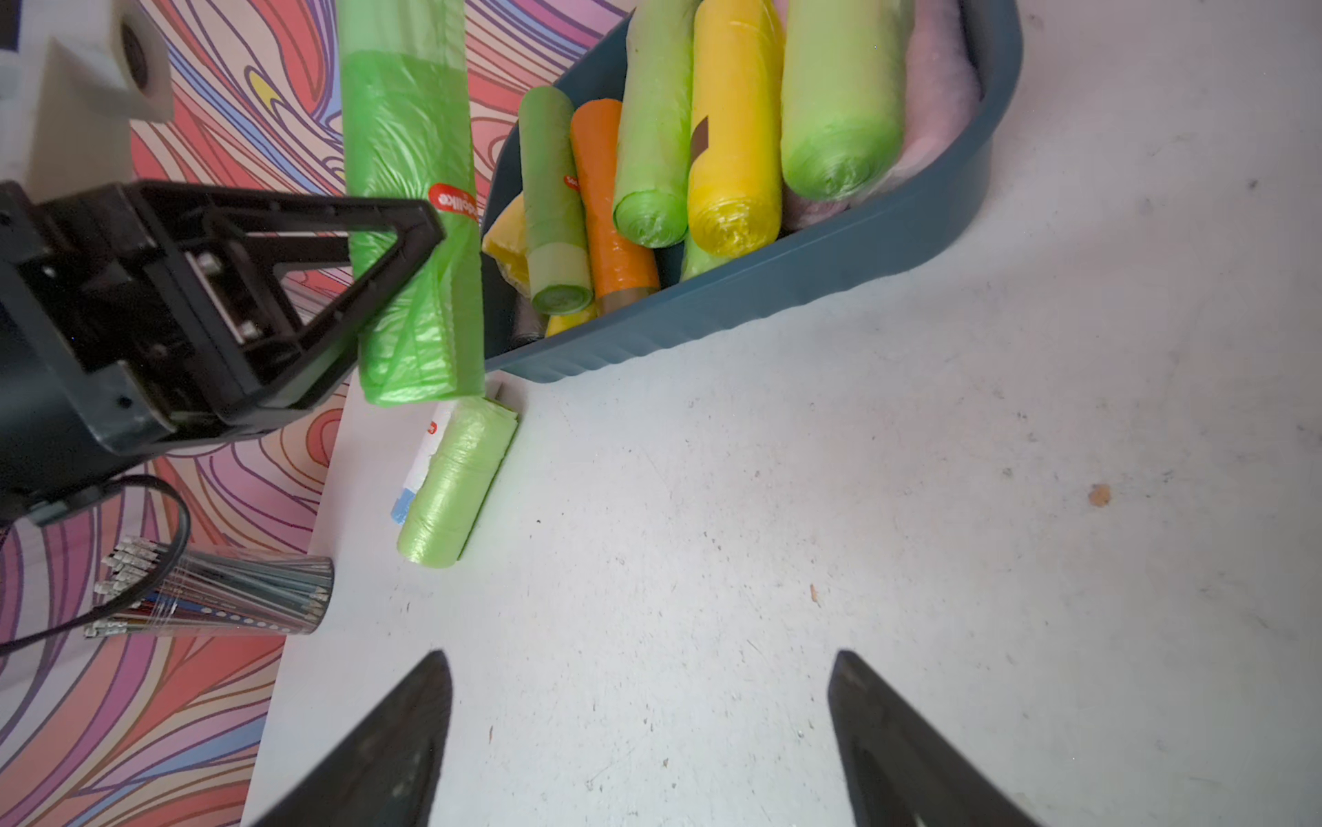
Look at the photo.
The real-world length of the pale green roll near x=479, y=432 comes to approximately 5.3 inches.
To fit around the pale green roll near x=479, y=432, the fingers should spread 1.9 inches.
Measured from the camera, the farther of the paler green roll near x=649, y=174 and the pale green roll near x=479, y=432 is the pale green roll.
